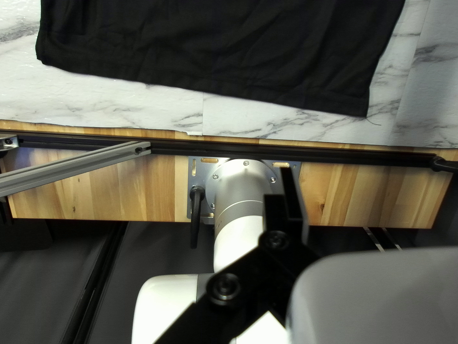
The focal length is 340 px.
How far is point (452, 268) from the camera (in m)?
0.075
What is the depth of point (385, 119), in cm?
53.9
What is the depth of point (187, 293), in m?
0.303
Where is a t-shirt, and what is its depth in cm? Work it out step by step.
Location: (287, 52)
Endpoints: (38, 57), (379, 57)
Apparent size = 379 − 38 = 341 px
Physical size ≈ 47.4 cm
Distance = focal length × physical size / apparent size = 340 × 47.4 / 341 = 47.3 cm
